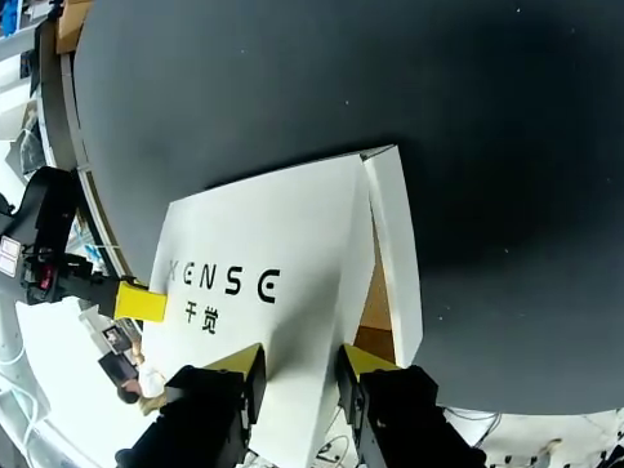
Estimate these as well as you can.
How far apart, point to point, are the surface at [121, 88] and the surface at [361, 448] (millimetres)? Approximately 459 millimetres.
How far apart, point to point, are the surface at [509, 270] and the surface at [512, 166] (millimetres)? Approximately 61 millimetres.
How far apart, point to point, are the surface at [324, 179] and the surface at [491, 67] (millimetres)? Approximately 108 millimetres.
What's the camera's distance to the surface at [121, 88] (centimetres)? Its depth is about 28.0 centimetres.
